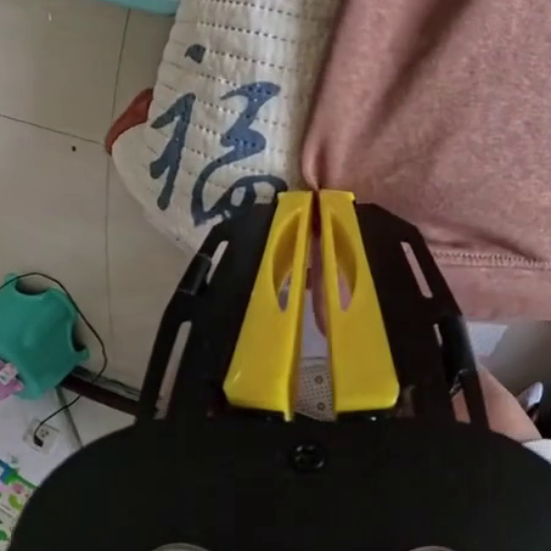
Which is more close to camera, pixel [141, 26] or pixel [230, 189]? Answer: Pixel [230, 189].
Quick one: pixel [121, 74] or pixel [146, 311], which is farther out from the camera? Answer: Pixel [146, 311].
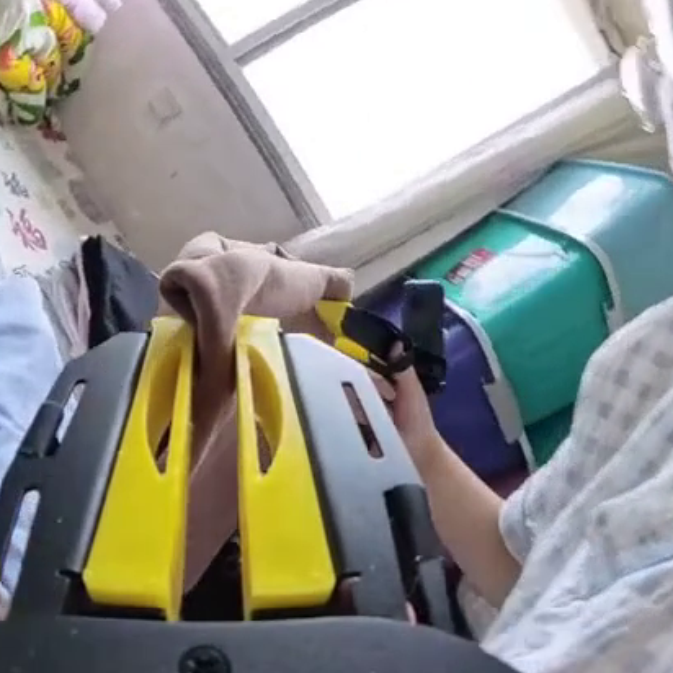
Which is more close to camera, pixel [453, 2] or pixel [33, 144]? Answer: Pixel [33, 144].
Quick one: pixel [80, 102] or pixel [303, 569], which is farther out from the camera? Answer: Pixel [80, 102].
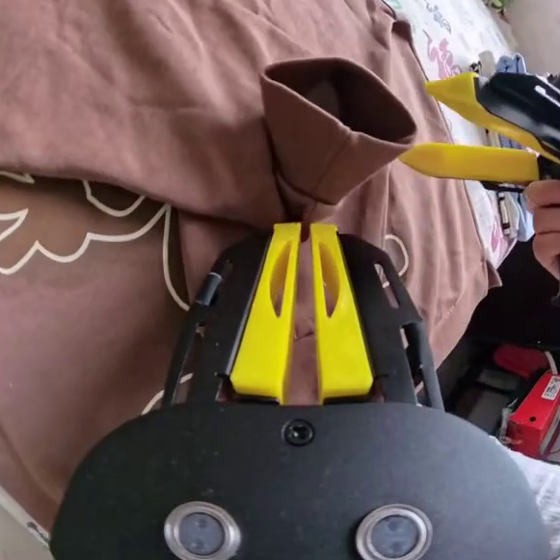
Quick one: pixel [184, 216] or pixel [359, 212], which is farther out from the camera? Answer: Pixel [359, 212].
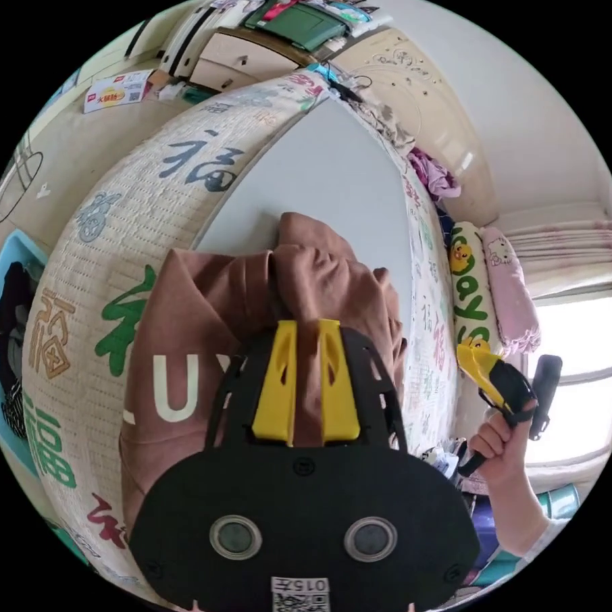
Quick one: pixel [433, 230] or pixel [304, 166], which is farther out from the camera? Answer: Pixel [433, 230].
